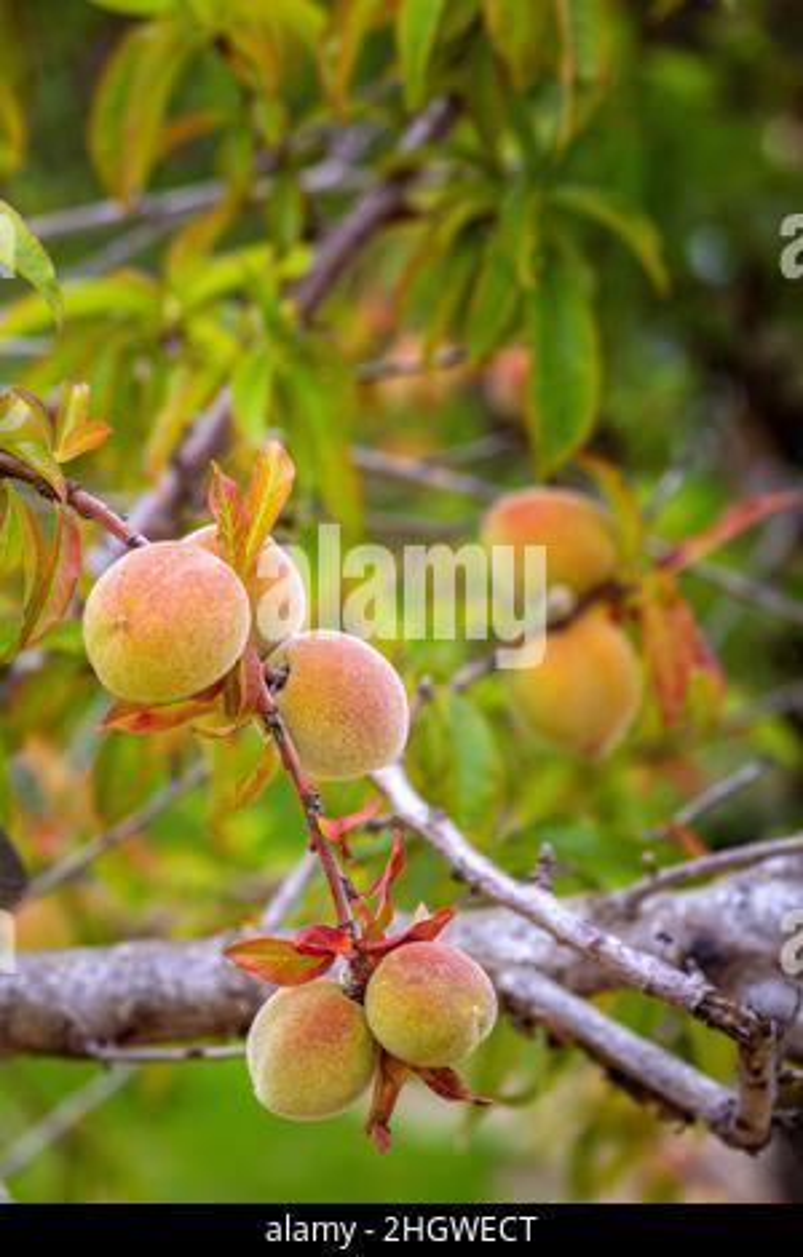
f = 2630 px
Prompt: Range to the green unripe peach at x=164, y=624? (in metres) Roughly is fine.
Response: around 0.67 metres

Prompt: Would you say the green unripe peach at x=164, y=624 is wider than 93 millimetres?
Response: no

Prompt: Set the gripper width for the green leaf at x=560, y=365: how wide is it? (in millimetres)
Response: around 26 millimetres

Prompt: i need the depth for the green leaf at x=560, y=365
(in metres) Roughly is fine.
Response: around 1.03 metres

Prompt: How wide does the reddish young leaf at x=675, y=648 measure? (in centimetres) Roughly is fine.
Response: around 2 centimetres

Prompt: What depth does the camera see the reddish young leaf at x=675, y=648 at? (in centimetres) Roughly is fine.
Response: around 100 centimetres

